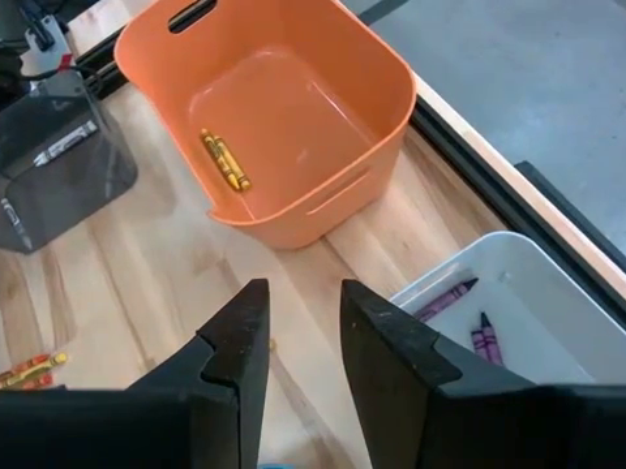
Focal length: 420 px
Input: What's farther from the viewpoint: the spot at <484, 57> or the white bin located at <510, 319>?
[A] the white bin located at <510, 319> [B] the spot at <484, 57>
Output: [B] the spot at <484, 57>
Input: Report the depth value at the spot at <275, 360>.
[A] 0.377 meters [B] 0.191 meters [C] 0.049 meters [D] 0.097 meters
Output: [A] 0.377 meters
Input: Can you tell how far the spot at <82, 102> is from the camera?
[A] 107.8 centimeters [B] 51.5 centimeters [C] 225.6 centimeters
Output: [B] 51.5 centimeters
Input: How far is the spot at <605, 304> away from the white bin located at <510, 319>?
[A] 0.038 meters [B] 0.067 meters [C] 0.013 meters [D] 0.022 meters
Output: [B] 0.067 meters
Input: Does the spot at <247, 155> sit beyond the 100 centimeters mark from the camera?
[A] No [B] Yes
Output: [A] No
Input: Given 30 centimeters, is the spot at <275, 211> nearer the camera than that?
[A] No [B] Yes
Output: [A] No
